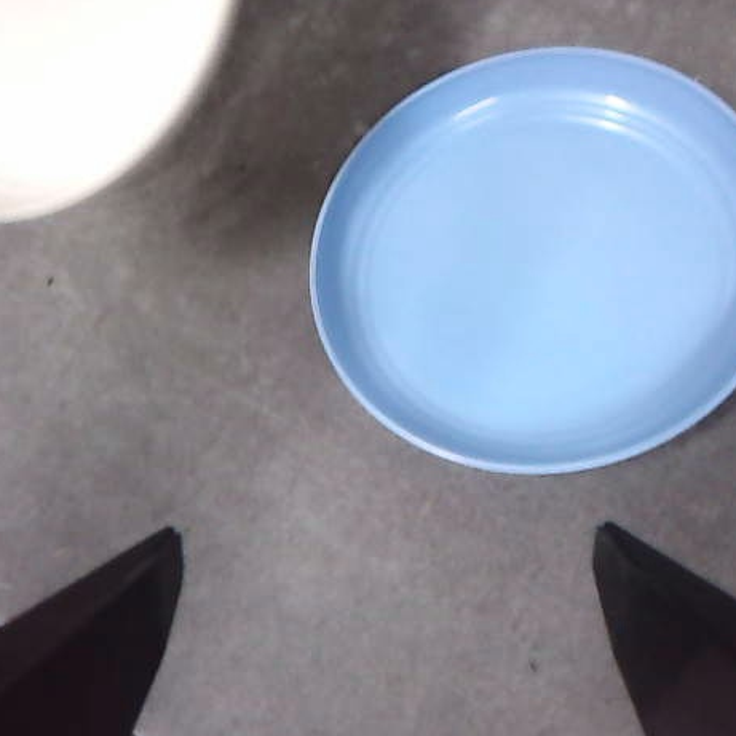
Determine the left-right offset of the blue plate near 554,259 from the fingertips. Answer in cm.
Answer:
7.5 centimeters to the right
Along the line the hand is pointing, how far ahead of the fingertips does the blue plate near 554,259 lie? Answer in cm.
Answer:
21.7 centimeters
